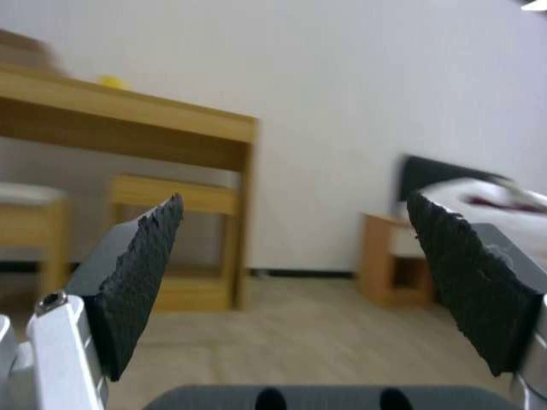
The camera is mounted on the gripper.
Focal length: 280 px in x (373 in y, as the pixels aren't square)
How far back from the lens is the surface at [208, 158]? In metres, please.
1.76
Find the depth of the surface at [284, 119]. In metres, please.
2.05
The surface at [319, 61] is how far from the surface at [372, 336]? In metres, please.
1.49
